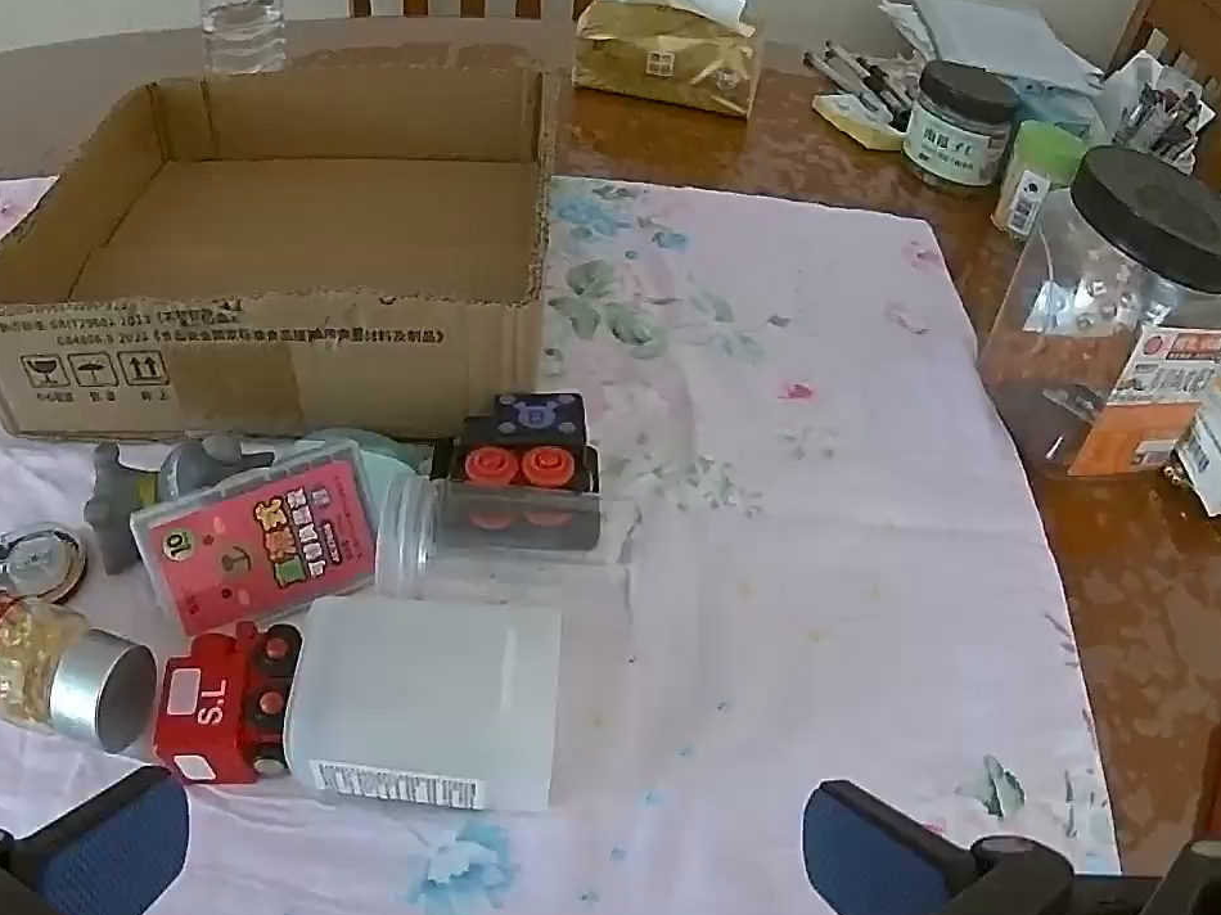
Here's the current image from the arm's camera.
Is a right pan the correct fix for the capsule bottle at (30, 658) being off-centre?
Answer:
no
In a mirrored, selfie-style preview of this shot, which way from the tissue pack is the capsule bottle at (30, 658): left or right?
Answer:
right
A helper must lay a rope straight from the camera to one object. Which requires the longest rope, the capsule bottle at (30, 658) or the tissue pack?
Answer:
the tissue pack
